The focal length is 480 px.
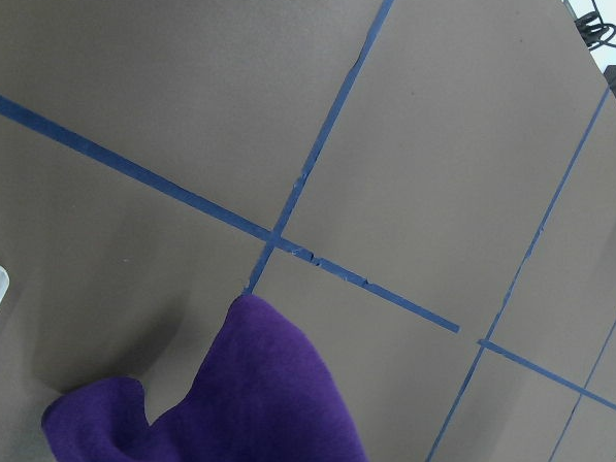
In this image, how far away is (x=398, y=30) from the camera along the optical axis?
0.442m

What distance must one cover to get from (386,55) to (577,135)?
14.88 inches

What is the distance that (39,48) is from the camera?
28.6 centimetres

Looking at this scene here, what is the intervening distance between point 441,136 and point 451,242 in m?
0.130

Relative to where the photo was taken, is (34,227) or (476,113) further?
(476,113)

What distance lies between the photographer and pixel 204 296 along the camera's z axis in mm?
393

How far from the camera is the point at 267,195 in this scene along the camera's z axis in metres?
0.404

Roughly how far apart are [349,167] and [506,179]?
0.838ft

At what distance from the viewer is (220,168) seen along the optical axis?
0.373m

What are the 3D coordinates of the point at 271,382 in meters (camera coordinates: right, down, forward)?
(-0.023, 0.096, 0.302)

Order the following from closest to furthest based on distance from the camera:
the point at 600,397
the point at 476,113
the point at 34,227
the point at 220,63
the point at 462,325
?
the point at 34,227
the point at 220,63
the point at 476,113
the point at 462,325
the point at 600,397

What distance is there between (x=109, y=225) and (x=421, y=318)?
37.5 cm

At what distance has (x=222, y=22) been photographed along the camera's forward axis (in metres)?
0.346

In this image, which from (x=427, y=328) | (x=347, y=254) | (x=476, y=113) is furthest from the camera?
(x=427, y=328)

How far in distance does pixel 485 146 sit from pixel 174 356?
16.05 inches

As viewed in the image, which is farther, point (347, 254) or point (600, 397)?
point (600, 397)

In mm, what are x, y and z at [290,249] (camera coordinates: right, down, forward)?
(-16, 16, 432)

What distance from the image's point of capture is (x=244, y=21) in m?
0.355

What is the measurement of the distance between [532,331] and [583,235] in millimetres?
171

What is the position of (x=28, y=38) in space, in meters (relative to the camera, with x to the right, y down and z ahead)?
(-0.166, -0.114, 0.281)

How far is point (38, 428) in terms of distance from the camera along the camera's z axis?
1.119ft

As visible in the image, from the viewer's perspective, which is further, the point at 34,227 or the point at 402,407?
the point at 402,407

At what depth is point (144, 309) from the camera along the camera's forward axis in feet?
1.202
